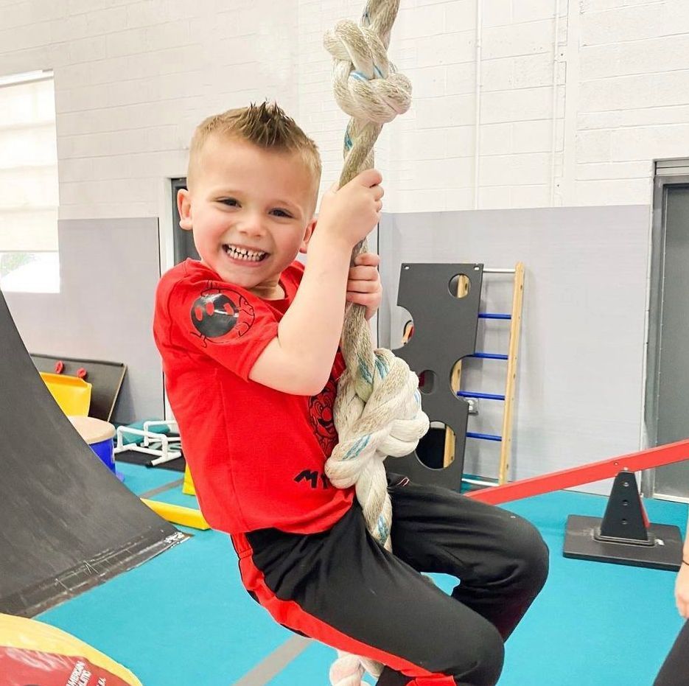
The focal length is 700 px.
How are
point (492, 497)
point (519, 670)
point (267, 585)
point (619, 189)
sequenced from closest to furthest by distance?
point (267, 585) < point (519, 670) < point (492, 497) < point (619, 189)

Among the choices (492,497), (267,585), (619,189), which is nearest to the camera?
(267,585)

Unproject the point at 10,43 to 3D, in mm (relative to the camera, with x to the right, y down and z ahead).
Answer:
(-2710, -2429, 5645)

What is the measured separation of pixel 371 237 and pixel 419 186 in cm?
43

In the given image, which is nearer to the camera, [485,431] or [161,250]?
[485,431]

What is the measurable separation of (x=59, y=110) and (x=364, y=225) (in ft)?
17.2

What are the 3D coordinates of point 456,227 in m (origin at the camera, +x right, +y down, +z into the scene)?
(0.67, -0.69, 4.15)

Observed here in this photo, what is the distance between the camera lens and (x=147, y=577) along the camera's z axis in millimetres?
2939

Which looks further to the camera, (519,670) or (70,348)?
(70,348)

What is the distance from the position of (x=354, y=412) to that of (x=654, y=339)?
311 centimetres

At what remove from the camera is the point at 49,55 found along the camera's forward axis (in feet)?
17.9

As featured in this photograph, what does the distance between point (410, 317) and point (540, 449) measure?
1124mm

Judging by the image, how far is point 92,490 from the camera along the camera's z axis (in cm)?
309

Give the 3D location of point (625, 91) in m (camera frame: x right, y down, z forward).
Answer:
(1.47, -1.31, 3.63)

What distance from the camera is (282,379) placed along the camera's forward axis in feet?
3.40

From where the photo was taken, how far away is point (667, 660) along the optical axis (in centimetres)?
136

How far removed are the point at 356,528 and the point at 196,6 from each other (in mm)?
4656

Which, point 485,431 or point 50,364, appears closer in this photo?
point 485,431

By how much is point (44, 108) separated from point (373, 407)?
553 centimetres

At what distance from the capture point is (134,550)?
3.14 metres

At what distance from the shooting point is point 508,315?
3936 millimetres

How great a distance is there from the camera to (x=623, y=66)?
3.62 m

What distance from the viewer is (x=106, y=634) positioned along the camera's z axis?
2.51m
